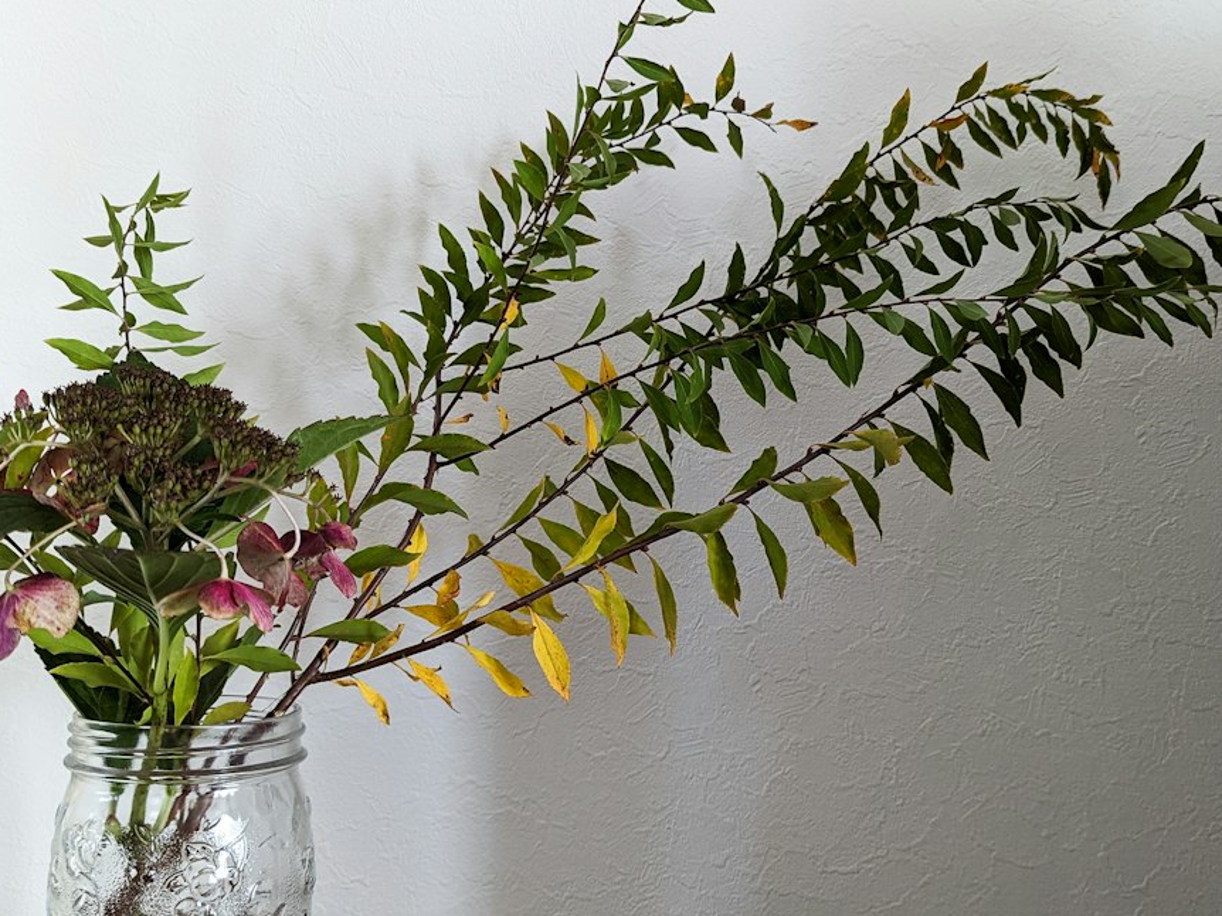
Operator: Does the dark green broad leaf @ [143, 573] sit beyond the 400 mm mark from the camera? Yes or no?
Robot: yes
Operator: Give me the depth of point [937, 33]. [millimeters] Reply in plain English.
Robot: Maybe 757 mm.
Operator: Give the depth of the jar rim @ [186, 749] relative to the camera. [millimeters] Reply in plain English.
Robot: Roughly 583 mm from the viewpoint.
